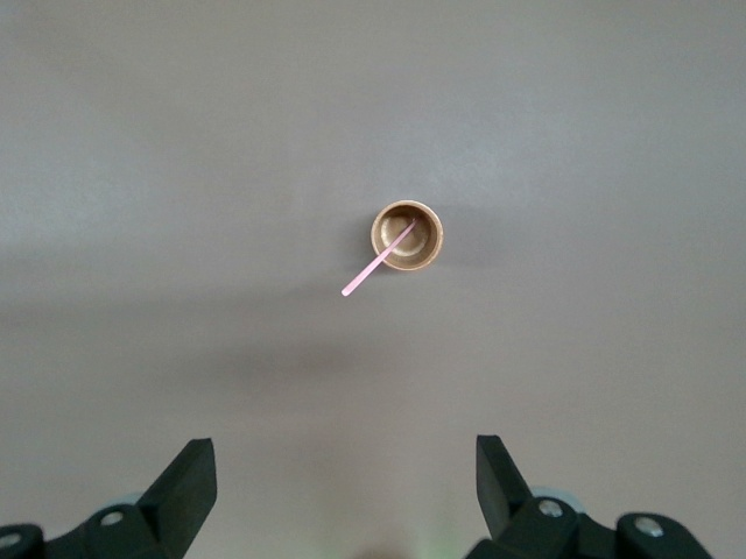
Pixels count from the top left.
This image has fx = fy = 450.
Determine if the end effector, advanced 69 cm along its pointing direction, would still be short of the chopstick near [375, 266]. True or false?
false
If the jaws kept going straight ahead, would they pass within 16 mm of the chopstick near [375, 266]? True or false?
false
